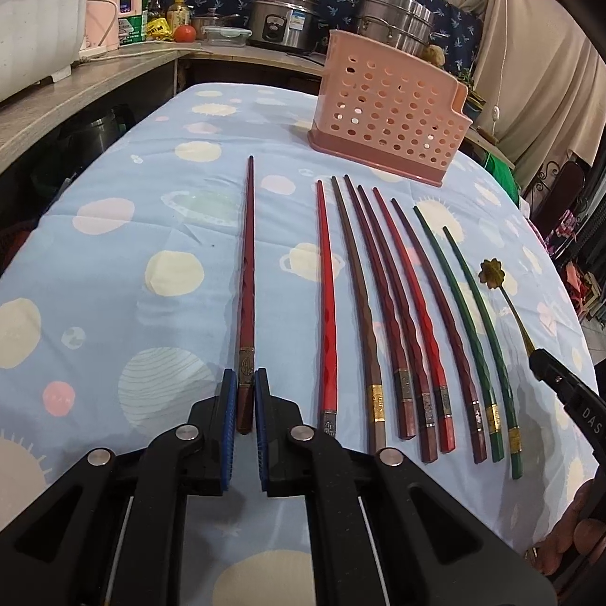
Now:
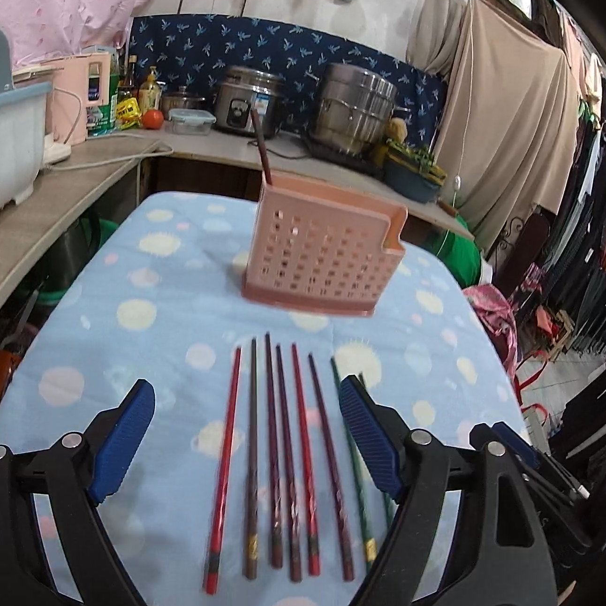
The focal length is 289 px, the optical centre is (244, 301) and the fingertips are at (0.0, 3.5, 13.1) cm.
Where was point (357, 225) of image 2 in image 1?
[428, 80]
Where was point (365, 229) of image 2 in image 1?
[435, 86]
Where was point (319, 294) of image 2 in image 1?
[392, 149]
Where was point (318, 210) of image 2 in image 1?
[392, 58]
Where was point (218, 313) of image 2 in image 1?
[289, 154]
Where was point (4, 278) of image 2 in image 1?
[44, 114]
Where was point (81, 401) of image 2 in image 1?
[130, 225]
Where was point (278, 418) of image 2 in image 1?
[378, 249]
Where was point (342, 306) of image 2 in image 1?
[414, 169]
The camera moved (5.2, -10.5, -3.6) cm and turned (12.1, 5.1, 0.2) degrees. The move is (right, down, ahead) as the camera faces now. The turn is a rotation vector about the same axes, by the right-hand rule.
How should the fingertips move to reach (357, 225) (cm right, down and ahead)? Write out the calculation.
Match in image 1: (428, 80)
Lens distortion: too large to triangulate
Depth ≈ 27.8 cm
Right of the camera ≈ 11.7 cm
Down from the camera ≈ -7.9 cm
From the fingertips = (right, down, depth) - fingertips = (11.7, -7.9, 27.8) - (0.0, 3.5, 13.1) = (11.7, -11.4, 14.7) cm
Between the fingers? no
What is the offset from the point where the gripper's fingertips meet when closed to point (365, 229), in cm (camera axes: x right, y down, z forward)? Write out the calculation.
Match in image 1: (435, 86)
Lens distortion: too large to triangulate
Depth ≈ 28.1 cm
Right of the camera ≈ 12.8 cm
Down from the camera ≈ -7.6 cm
From the fingertips = (right, down, depth) - fingertips = (12.8, -7.6, 28.1) - (0.0, 3.5, 13.1) = (12.8, -11.1, 15.0) cm
Between the fingers? no
